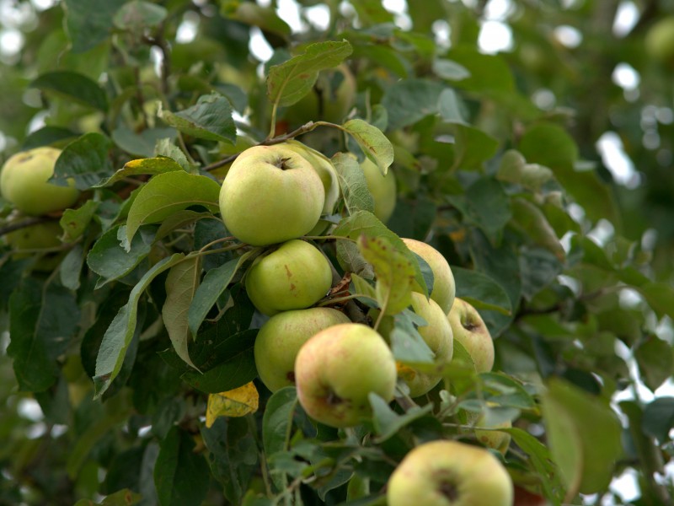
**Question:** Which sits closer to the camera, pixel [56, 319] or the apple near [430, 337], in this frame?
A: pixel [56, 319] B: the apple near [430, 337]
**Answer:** B

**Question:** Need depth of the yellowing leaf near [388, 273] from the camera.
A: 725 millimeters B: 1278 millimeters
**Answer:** A

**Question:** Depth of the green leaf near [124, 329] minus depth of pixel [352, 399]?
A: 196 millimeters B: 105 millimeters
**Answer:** B

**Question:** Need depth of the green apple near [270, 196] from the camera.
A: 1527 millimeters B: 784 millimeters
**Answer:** B

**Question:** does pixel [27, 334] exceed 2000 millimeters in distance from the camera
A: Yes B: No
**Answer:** B

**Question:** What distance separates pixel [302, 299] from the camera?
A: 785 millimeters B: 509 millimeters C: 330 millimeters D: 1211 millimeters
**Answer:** A

